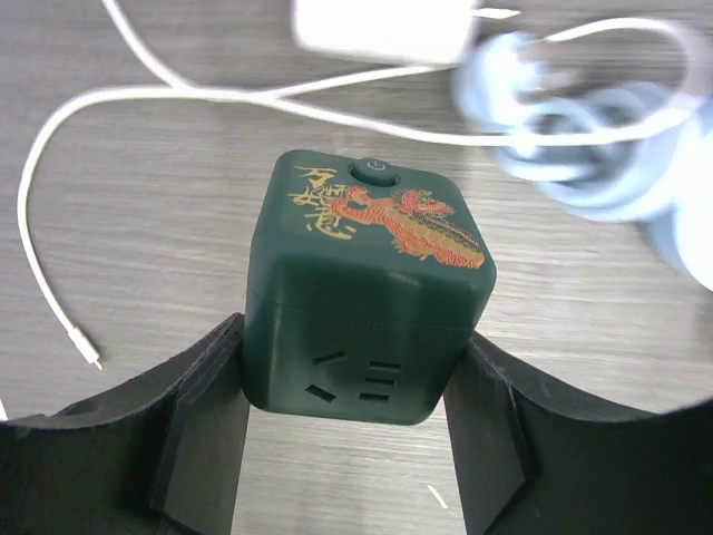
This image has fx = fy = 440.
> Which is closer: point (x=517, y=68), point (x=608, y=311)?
Point (x=517, y=68)
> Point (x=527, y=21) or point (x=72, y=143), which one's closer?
Point (x=527, y=21)
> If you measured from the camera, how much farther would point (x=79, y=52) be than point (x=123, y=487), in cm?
14.8 cm
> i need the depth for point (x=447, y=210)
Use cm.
11.4 cm
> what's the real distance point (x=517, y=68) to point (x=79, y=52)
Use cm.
20.3 cm
